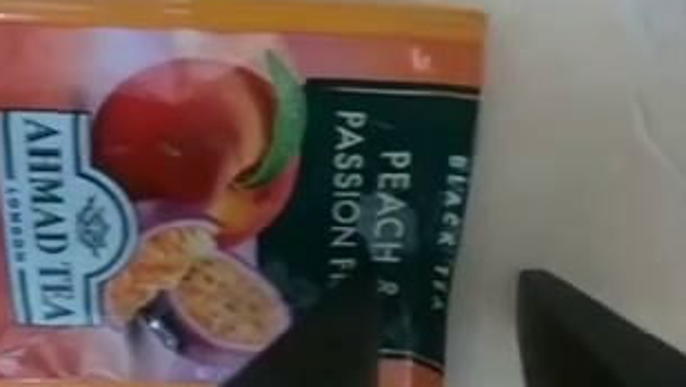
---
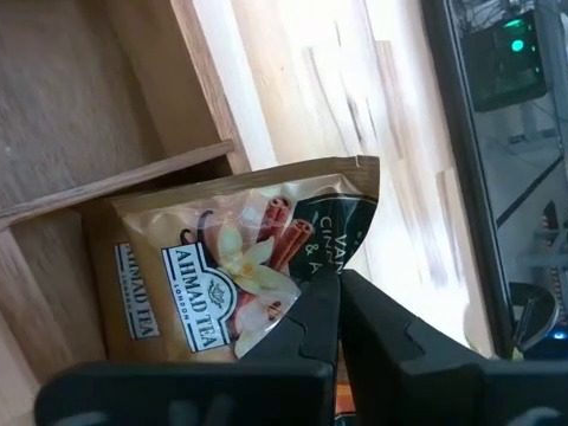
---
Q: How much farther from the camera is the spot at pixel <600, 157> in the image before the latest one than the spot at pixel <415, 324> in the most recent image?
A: 3 cm
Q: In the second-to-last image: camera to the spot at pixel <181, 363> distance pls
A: 10 cm
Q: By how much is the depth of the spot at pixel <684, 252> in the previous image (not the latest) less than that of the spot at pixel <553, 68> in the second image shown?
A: 224 cm
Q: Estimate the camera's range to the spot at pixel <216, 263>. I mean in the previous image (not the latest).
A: 10 cm
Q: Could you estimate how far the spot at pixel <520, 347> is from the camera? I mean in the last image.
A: 38 cm
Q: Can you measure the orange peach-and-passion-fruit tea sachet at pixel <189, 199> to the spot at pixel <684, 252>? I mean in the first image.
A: 7 cm
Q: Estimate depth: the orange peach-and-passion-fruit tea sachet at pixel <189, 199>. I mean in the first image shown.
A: 10 cm
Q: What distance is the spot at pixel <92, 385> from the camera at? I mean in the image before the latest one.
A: 11 cm
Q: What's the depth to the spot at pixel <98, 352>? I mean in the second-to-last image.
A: 10 cm
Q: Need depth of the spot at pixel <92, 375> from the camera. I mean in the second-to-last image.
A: 11 cm
